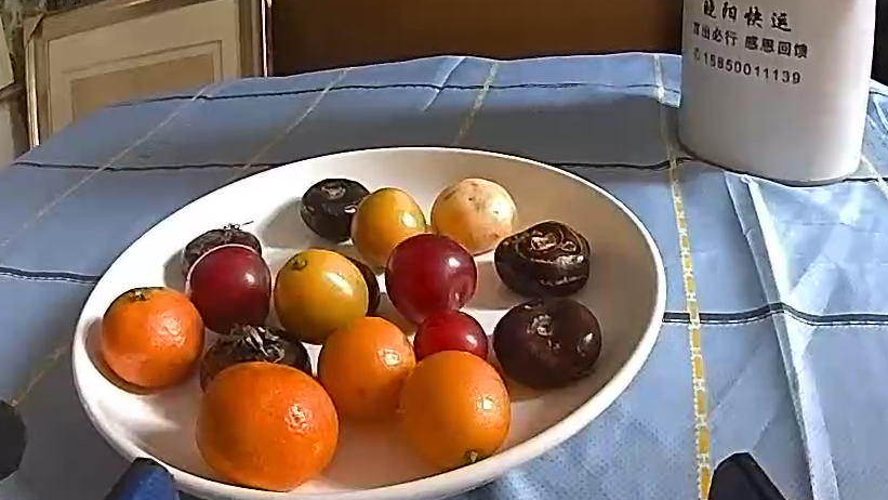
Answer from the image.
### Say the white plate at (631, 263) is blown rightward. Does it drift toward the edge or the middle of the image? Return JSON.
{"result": "the edge"}

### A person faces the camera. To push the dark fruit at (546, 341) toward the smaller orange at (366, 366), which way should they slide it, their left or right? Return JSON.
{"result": "right"}

